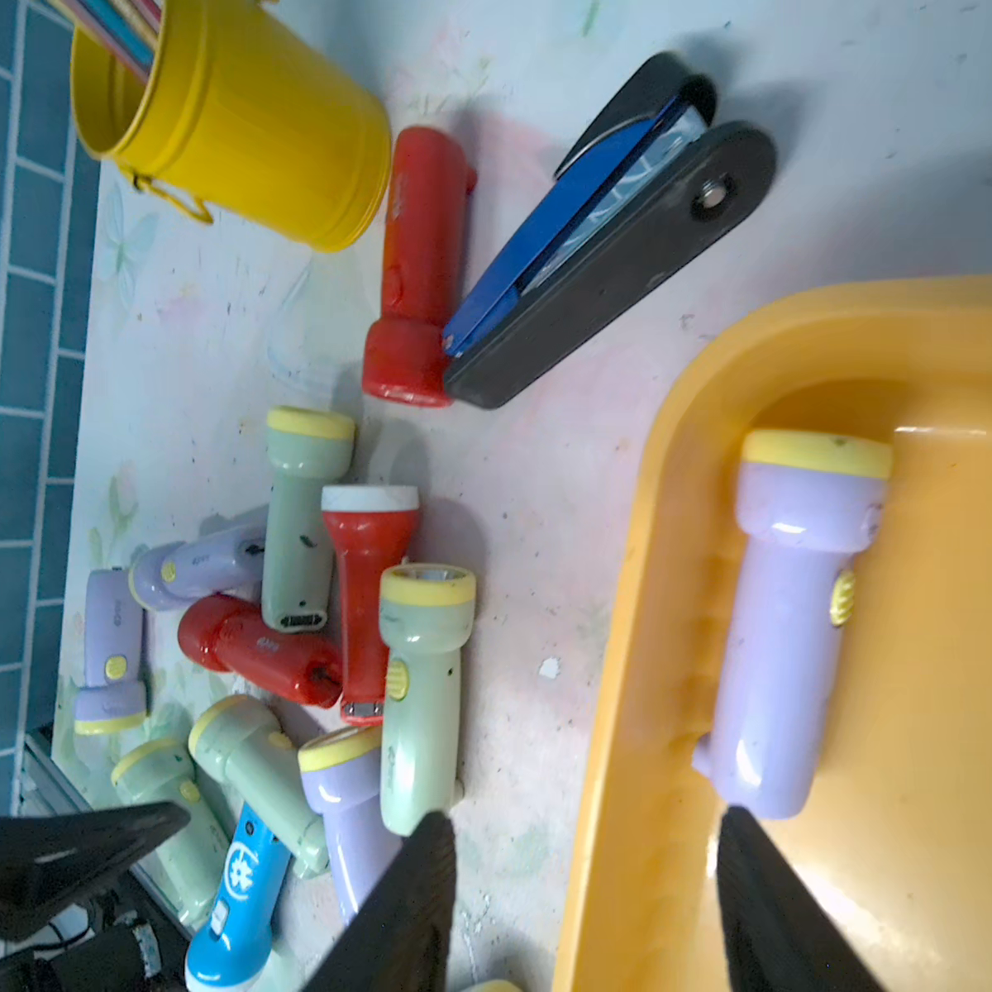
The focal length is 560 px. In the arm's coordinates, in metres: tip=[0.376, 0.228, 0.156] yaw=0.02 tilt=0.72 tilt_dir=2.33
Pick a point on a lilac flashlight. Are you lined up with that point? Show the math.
Lilac flashlight: pixel (791, 620)
Spot straight below the gripper: (736, 688)
Error right in the picture ~ 0.018 m
Error up in the picture ~ 0.023 m
Picture right, in the arm's axes = (cos(yaw), sin(yaw)) = (cos(0.02), sin(0.02)) = (1.000, 0.020)
Picture up, in the arm's axes = (-sin(yaw), cos(yaw)) = (-0.020, 1.000)
Move = error right * picture right + error up * picture up = 0.018 * (1.000, 0.020) + 0.023 * (-0.020, 1.000) = (0.018, 0.023) m
Goal = tip + move = (0.376, 0.228) + (0.018, 0.023) = (0.394, 0.251) m
Length of the move = sqrt(0.018**2 + 0.023**2) = 0.029 m
Lined up (within 0.02 m)? 0.029 >= 0.02, so no
